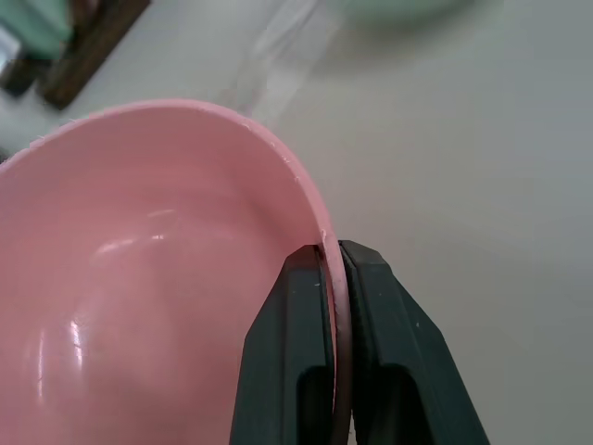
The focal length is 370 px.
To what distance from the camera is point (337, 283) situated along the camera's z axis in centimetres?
7.5

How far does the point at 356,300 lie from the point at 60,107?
16.03 inches

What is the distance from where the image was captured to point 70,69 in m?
0.356

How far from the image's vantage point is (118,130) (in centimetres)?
12.4

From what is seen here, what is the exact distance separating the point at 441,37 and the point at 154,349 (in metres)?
0.197

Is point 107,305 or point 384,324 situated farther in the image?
point 107,305

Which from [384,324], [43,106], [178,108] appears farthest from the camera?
[43,106]

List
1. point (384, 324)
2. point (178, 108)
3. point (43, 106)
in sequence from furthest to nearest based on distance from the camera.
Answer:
point (43, 106)
point (178, 108)
point (384, 324)

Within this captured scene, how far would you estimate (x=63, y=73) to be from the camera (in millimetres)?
355

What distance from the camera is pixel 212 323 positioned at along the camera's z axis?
129 mm

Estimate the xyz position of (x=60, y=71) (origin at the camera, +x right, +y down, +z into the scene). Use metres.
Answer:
(-0.233, -0.154, 0.357)

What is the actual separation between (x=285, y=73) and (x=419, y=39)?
0.270 feet

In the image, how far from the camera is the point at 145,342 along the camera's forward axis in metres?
0.136

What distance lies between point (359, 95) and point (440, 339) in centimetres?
16.0

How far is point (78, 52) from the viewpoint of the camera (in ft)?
1.174

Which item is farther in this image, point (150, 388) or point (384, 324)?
point (150, 388)

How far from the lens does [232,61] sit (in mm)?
263

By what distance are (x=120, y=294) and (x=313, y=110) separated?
5.37 inches

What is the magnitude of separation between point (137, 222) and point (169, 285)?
30mm

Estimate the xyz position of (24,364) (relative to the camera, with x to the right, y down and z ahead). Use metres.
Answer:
(-0.102, 0.052, 0.136)

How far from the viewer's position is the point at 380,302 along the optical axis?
0.067 meters

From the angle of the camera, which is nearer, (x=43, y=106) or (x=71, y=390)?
(x=71, y=390)

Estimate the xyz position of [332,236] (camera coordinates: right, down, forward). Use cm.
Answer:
(0.8, 0.2, 8.0)
